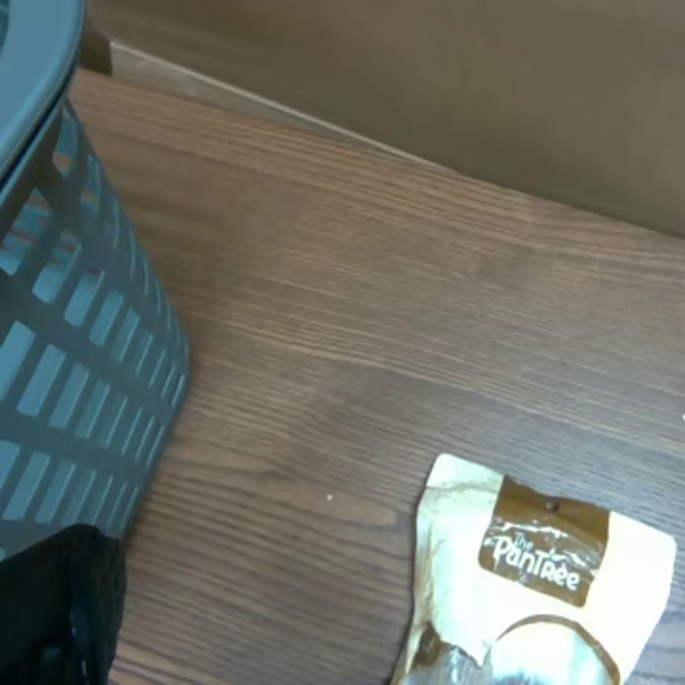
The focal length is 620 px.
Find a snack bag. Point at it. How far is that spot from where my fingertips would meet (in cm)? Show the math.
Where the fingertips would meet: at (406, 562), depth ≈ 9.5 cm
Snack bag: at (545, 571), depth ≈ 35.7 cm
Ahead = object depth − fingertip depth = 35.7 − 9.5 = 26.2 cm
Right of the fingertips ≈ 7.7 cm
Down from the fingertips ≈ 9.8 cm
Distance = √(ahead² + right² + down²) = √(26.2² + 7.7² + 9.8²) = 29.0 cm
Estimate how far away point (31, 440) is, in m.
0.23
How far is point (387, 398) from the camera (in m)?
0.41
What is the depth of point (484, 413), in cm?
41.2
